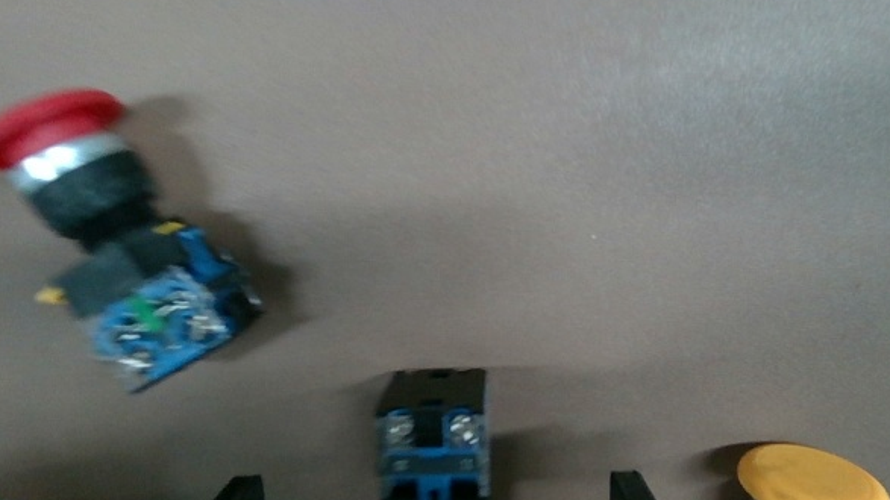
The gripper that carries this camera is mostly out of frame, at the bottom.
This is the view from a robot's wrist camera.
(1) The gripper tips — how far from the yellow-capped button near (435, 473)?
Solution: 1.1 centimetres
